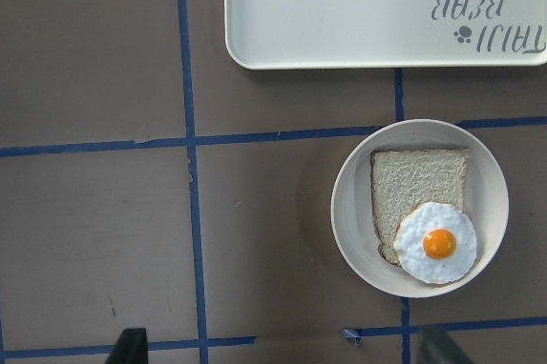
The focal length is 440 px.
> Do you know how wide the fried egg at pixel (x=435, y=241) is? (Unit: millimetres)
To grasp the fried egg at pixel (x=435, y=241), the gripper must open about 89 mm.
